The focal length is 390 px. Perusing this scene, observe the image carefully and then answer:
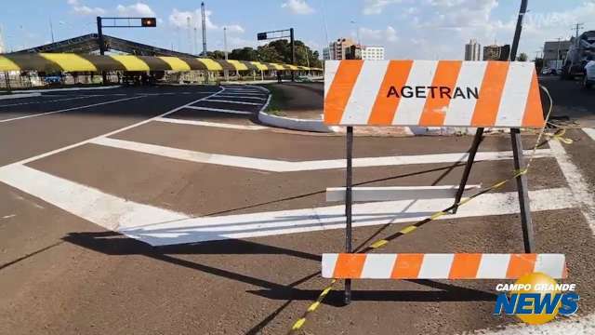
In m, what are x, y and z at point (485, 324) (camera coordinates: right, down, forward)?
(1.25, 1.04, 2.62)

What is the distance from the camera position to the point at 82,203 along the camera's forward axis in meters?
5.25

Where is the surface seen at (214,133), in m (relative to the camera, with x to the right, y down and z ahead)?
(-2.19, -0.89, 10.41)

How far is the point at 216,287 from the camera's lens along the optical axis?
3.16m

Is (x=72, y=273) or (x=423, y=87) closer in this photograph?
(x=423, y=87)

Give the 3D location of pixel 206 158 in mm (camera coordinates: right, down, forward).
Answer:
(-1751, -171, 7621)

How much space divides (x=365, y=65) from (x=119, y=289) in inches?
102

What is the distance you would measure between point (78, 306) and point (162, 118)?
1109cm

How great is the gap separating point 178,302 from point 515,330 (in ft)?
7.67

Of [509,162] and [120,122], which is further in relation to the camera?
[120,122]

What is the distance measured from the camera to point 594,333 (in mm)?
2477

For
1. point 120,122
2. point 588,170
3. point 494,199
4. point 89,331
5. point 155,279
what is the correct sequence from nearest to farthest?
point 89,331 < point 155,279 < point 494,199 < point 588,170 < point 120,122

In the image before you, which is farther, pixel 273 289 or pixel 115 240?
pixel 115 240

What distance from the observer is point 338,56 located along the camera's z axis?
3.29m

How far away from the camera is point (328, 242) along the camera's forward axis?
3896 millimetres

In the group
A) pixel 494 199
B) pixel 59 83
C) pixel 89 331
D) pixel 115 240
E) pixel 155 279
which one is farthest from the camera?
pixel 59 83

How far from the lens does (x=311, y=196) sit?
17.4ft

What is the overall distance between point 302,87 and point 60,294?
32.7m

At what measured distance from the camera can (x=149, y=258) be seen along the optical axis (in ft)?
12.0

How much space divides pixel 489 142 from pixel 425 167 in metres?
2.48

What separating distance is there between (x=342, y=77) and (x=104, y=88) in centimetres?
3810

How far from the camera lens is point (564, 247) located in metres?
3.57

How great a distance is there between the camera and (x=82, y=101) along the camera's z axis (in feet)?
66.4
